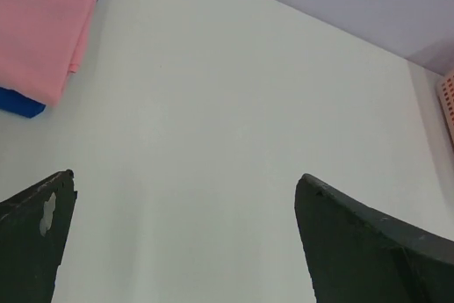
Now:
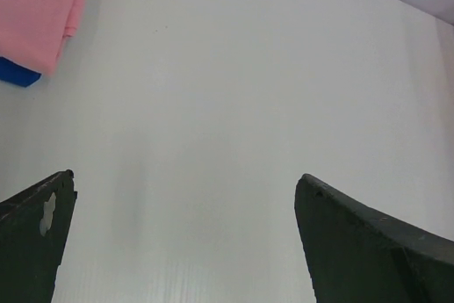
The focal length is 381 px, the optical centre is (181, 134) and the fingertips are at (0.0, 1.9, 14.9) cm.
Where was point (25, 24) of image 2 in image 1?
[34, 60]
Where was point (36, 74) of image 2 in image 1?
[41, 105]
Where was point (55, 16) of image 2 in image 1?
[61, 53]
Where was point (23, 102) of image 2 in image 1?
[26, 132]
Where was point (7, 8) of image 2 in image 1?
[18, 46]
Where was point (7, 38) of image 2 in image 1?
[17, 72]
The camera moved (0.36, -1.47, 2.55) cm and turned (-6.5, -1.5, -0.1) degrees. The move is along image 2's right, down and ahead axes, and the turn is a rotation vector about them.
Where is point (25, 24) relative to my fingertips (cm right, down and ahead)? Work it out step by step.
In image 1: (34, 60)
Lens distortion: small
With the camera's turn undone = (34, 60) rotated by (6.5, 1.5, 0.1) degrees = (41, 15)
Disparity in x = 41 - 25 = 16 px
Pixels from centre = 41 - 181 = -140 px
Depth = (focal length * move right - pixels from centre * move ahead) / disparity = (381 * 0.36 - (-140) * 2.55) / 16 = (137.16 - (-357)) / 16 = 494.16 / 16 = 30.9 cm
Right of the camera = (x - centre x) * depth / focal length = (25 - 181) * 30.9 / 381 = -12.7 cm
Down from the camera = (y - centre y) * depth / focal length = (24 - 134) * 30.9 / 381 = -8.9 cm
From the fingertips = (right, down, depth) - fingertips = (-12.7, -8.9, 30.9) - (0.0, 1.9, 14.9) = (-12.7, -10.8, 16.0) cm
Between the fingers? no
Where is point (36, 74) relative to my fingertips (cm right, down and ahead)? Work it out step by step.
In image 1: (41, 105)
Lens distortion: small, but the parallax is too slight for a reliable depth
Estimated depth ~ 33.3 cm
Right of the camera = (x - centre x) * depth / focal length = (36 - 181) * 33.3 / 381 = -12.7 cm
Down from the camera = (y - centre y) * depth / focal length = (74 - 134) * 33.3 / 381 = -5.2 cm
From the fingertips = (right, down, depth) - fingertips = (-12.7, -5.2, 33.3) - (0.0, 1.9, 14.9) = (-12.7, -7.1, 18.4) cm
Between the fingers? no
